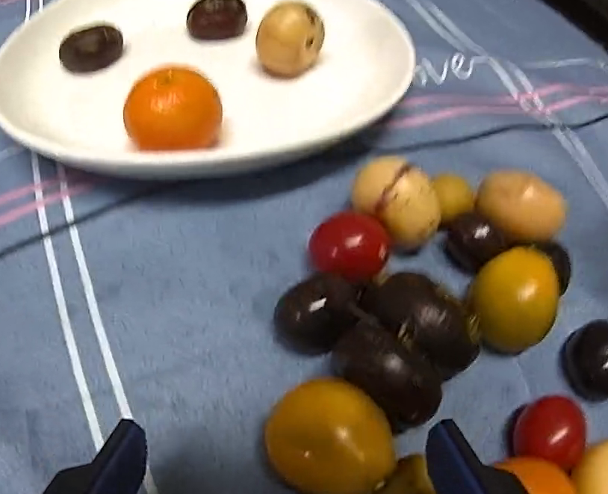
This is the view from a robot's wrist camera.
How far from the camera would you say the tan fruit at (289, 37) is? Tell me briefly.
9.4in.

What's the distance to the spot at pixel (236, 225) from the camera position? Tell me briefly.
Approximately 8.0in.

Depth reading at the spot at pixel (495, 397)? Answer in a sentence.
The depth is 6.6in.

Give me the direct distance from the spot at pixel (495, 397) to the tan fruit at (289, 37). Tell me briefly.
Around 8.2in.

